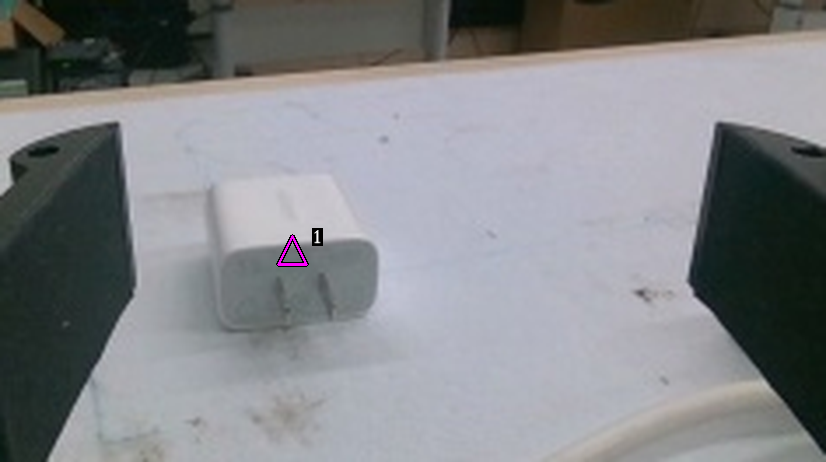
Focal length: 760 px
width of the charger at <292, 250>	4.7 centimeters
